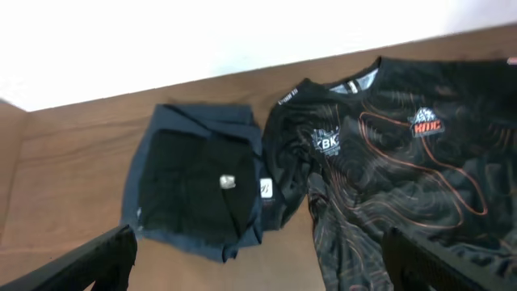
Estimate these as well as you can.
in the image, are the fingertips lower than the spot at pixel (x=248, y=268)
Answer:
nope
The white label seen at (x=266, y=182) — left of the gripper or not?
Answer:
nope
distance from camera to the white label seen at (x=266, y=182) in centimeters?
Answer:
53.7 centimetres
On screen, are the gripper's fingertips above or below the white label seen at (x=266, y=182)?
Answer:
below
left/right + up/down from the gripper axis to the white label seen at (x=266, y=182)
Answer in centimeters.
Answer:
1.3 centimetres right and 23.1 centimetres down
